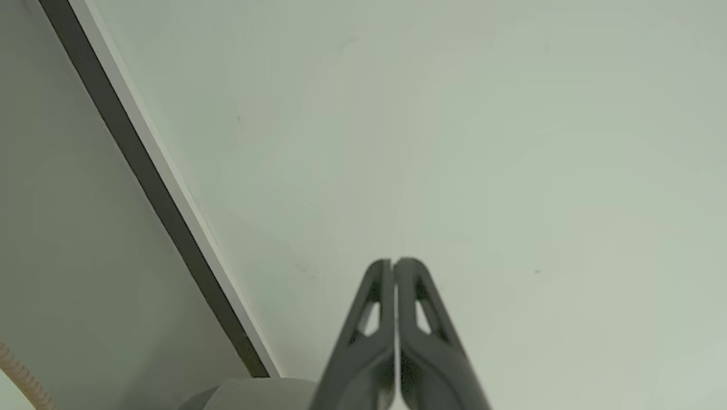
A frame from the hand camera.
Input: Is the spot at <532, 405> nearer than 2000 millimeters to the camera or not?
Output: yes
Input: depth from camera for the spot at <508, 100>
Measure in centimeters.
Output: ~61.5 centimeters
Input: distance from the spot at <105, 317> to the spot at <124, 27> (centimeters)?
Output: ~38.8 centimeters
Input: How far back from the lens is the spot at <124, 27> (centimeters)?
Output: ~62.0 centimeters
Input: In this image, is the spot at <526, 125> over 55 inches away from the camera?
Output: no
